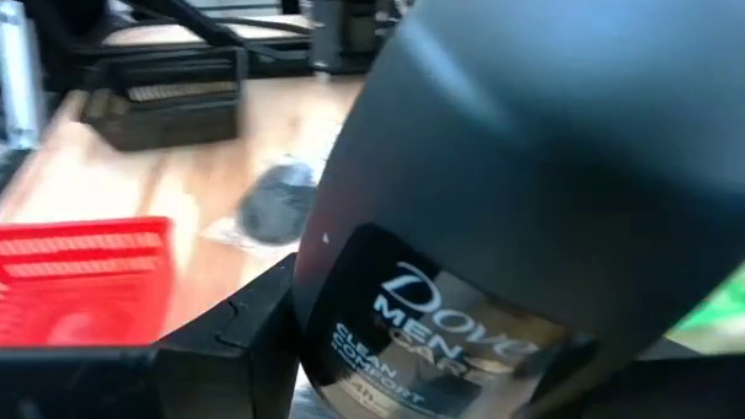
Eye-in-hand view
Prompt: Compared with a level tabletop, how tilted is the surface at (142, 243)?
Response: ~76 deg.

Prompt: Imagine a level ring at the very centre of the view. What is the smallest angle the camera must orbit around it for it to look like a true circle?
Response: ~40 deg.

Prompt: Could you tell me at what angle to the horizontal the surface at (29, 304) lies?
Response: ~3 deg.

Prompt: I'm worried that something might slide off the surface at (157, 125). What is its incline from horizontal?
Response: ~81 deg.

